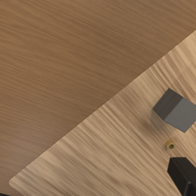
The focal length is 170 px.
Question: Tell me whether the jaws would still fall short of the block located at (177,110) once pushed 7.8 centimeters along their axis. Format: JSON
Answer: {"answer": true}

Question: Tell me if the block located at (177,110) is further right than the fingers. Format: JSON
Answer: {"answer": true}

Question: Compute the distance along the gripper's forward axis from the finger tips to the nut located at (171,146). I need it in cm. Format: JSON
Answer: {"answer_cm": 14.0}

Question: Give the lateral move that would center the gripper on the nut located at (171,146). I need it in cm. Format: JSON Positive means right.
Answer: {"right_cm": 13.6}

